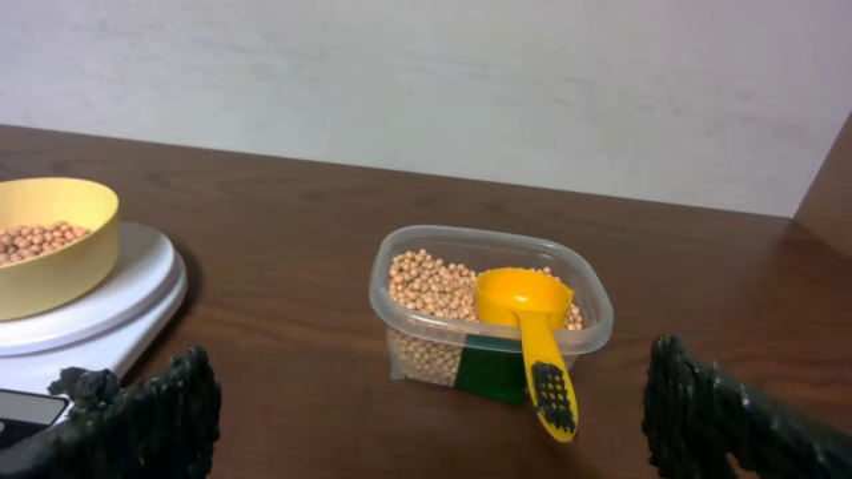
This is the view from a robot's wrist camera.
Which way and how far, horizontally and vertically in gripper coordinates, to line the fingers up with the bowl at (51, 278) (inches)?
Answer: Left 8.6 inches, down 2.2 inches
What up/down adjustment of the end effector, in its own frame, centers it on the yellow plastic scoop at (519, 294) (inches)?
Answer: Down 3.6 inches
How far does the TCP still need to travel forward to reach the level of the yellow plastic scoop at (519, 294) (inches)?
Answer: Around 7.4 inches
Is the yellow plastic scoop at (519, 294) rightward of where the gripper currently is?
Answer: Yes
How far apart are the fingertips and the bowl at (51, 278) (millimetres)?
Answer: Around 267 millimetres
